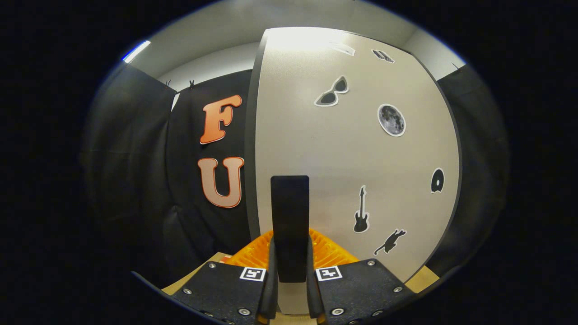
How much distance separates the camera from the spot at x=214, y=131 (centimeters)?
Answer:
71.0 cm
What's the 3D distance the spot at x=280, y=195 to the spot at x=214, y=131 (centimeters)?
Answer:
77.6 cm
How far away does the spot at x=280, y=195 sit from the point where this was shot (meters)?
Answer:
0.112 m
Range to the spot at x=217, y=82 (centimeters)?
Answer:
75.4 cm
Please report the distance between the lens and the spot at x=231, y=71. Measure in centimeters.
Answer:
79.5 cm
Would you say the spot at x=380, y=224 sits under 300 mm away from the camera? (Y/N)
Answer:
Y
